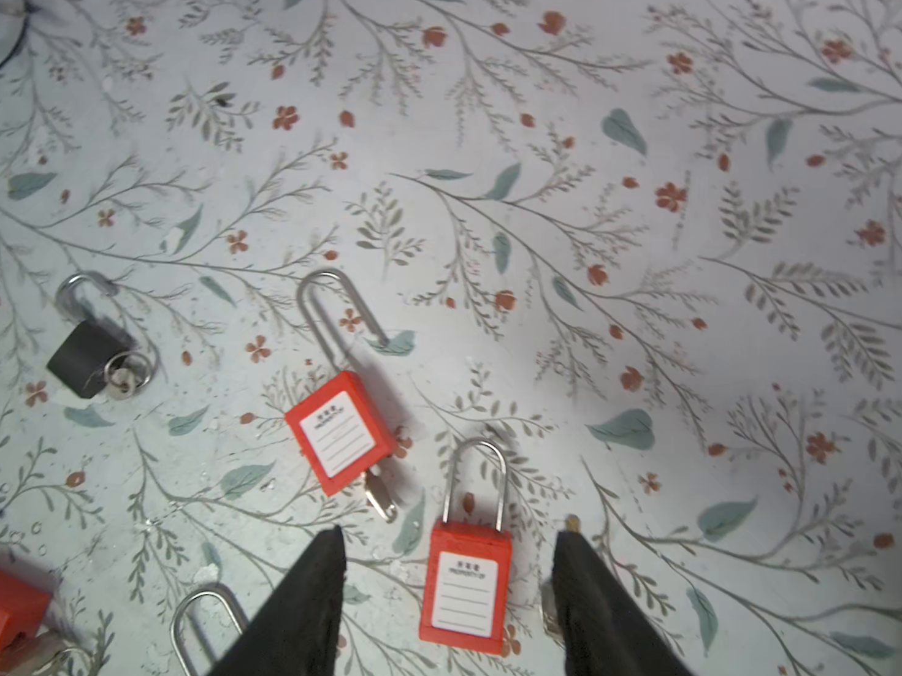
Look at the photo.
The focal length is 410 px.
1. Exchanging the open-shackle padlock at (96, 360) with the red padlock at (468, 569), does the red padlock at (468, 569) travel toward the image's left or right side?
Left
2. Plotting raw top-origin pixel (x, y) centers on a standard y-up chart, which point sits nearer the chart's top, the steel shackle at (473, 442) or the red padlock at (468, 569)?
The red padlock
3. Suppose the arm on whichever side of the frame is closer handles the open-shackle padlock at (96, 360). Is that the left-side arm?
Yes
